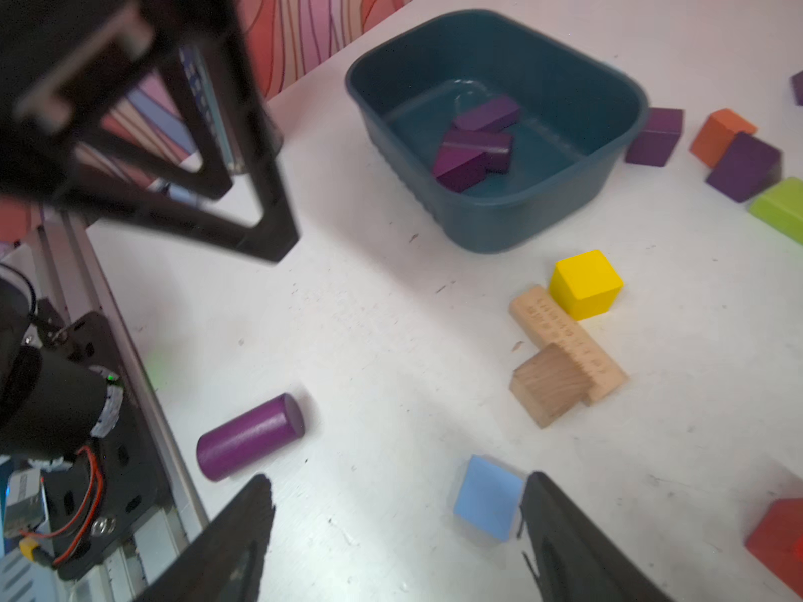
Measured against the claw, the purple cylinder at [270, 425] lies left.
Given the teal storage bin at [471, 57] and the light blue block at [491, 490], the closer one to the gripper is the light blue block.
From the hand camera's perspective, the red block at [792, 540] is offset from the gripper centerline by 5.9 cm down.
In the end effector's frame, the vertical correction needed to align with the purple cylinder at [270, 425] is 7.5 cm down.
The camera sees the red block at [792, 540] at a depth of 14.1 cm.
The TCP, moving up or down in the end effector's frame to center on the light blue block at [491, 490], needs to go 8.0 cm down.
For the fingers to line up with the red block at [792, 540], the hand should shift 16.5 cm to the right.
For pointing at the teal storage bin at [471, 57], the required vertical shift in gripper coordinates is up.
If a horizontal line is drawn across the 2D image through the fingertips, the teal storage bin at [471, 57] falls above it.
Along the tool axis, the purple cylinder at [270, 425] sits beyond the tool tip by 9.7 cm.
